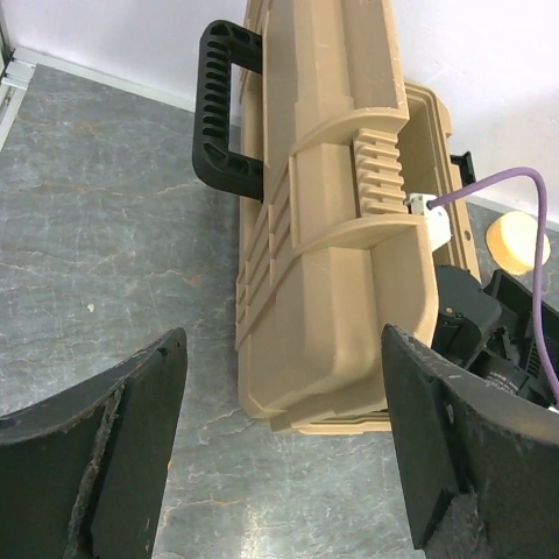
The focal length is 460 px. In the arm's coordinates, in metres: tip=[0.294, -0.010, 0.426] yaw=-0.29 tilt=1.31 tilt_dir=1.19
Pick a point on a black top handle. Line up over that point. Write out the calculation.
Black top handle: at (227, 43)
Spot straight below the gripper: (158, 443)
Gap right in the image: about -0.010 m (measured in the arm's xy plane; from this camera angle, the point appears right of the landing spot)
Gap up in the image: about 0.259 m
Image right, in the arm's axes = (cos(yaw), sin(yaw)) = (cos(-0.29), sin(-0.29)) = (0.958, -0.286)
Image up, in the arm's axes = (-sin(yaw), cos(yaw)) = (0.286, 0.958)
Move = gap right * image right + gap up * image up = -0.010 * (0.958, -0.286) + 0.259 * (0.286, 0.958) = (0.064, 0.251) m
Target = tip + move = (0.294, -0.010) + (0.064, 0.251) = (0.358, 0.241) m
Length of the move = sqrt(0.064^2 + 0.251^2) = 0.259 m
Lined up before moving (within 0.02 m)? 0.259 >= 0.02, so no
